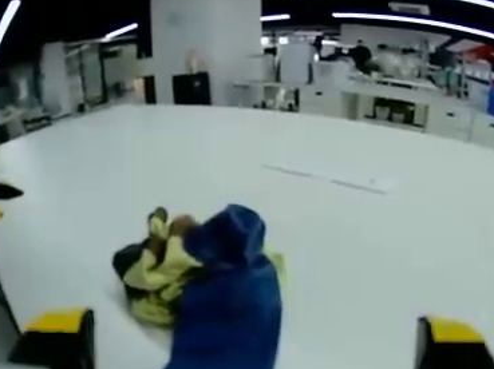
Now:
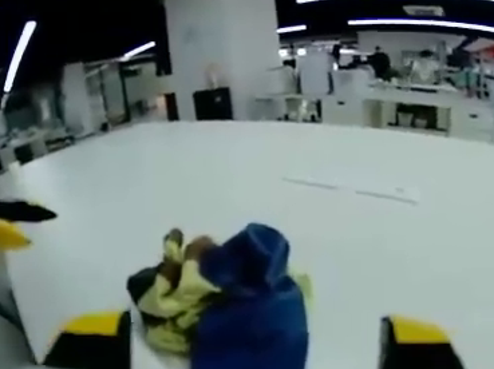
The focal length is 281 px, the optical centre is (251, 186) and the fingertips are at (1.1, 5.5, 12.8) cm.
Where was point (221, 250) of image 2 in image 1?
[203, 228]
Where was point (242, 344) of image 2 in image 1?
[221, 315]
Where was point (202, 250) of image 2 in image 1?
[186, 228]
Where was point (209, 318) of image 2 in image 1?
[191, 291]
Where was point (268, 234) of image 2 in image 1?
[247, 215]
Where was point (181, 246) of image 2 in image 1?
[166, 223]
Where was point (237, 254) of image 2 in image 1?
[218, 232]
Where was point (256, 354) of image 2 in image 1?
[234, 325]
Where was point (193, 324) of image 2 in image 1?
[177, 296]
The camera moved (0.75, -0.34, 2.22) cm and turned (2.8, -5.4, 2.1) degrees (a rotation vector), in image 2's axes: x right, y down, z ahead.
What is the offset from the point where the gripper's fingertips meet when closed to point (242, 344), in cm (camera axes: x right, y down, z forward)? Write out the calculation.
Same point in image 1: (221, 315)
Lens distortion: too large to triangulate
Depth by eye: about 21.9 cm
Right of the camera: about -0.7 cm
Down from the camera: about 13.9 cm
Offset = (right, down, depth) - fingertips = (-0.7, 13.9, 21.9) - (1.1, 5.5, 12.8) = (-1.8, 8.4, 9.1) cm
Would closing now pinch that exact spot? no
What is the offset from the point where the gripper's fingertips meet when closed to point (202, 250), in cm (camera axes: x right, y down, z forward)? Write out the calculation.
Same point in image 1: (186, 228)
Lens distortion: too large to triangulate
Depth by eye: about 26.6 cm
Right of the camera: about -4.7 cm
Down from the camera: about 6.3 cm
Offset = (right, down, depth) - fingertips = (-4.7, 6.3, 26.6) - (1.1, 5.5, 12.8) = (-5.8, 0.8, 13.8) cm
Would closing now pinch that exact spot? no
